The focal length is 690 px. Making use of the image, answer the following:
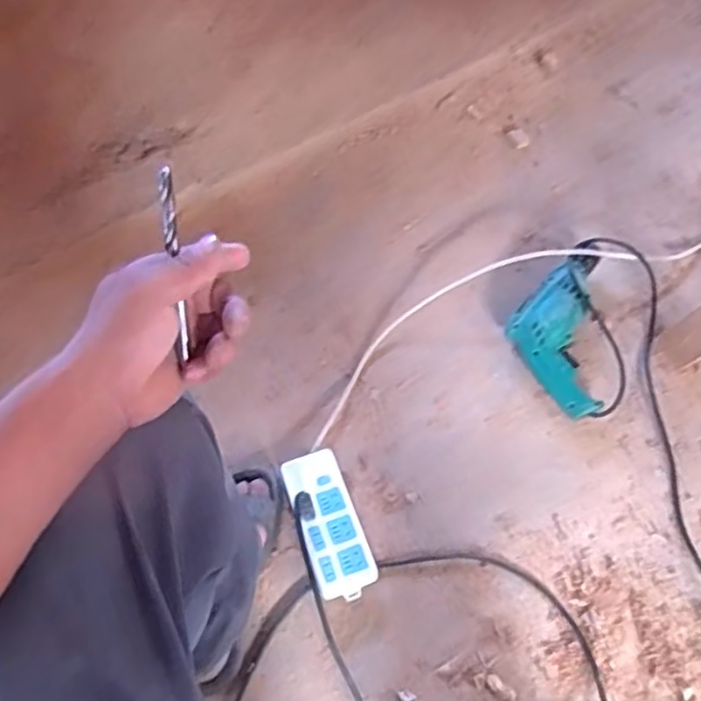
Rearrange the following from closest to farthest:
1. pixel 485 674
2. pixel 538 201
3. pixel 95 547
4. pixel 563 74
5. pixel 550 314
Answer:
pixel 95 547 < pixel 485 674 < pixel 550 314 < pixel 538 201 < pixel 563 74

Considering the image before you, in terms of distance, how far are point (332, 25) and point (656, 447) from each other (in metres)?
1.044

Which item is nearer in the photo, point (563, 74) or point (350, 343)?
point (350, 343)

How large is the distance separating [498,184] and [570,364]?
38.9 centimetres

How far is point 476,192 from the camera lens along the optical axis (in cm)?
122.5

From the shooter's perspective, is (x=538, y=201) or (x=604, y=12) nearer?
(x=538, y=201)

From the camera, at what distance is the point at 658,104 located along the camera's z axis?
4.369ft

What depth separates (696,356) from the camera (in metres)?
0.997

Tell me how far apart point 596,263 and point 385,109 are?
20.08 inches

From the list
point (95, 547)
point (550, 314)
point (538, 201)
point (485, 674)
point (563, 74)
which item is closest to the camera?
point (95, 547)

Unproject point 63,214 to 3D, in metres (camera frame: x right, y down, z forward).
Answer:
(-0.494, -0.234, 1.187)

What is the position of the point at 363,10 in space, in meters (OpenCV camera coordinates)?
(0.027, -0.723, 1.466)

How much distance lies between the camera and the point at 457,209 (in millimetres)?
1207

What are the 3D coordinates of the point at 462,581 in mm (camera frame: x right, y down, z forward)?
(146, 301, 900)

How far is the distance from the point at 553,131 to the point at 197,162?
669 millimetres

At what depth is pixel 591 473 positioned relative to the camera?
96.6 centimetres

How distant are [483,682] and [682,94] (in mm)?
1137

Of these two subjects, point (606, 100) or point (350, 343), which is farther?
point (606, 100)

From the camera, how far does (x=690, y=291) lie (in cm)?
111.0

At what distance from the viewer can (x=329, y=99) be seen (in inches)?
52.51

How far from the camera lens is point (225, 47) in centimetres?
141.8

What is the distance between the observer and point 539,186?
124.0 centimetres

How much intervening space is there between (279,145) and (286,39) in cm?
29.7
